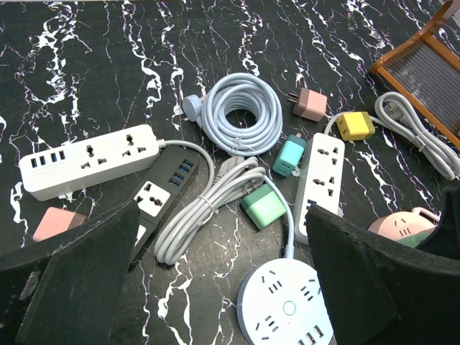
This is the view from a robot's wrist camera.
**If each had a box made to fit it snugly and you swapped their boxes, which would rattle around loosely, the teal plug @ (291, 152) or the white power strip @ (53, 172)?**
the teal plug

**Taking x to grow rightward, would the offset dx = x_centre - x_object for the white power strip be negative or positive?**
positive

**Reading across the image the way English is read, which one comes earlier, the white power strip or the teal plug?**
the white power strip

